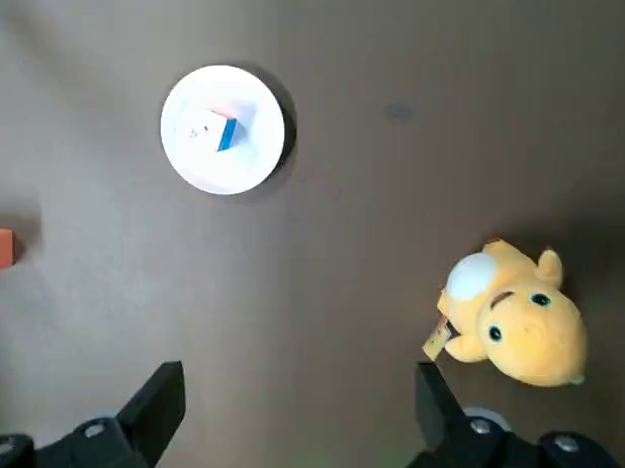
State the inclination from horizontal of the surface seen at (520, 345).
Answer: 39°
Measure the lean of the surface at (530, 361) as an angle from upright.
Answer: 65°
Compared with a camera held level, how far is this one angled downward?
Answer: 77°
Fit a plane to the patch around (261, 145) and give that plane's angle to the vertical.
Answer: 78°
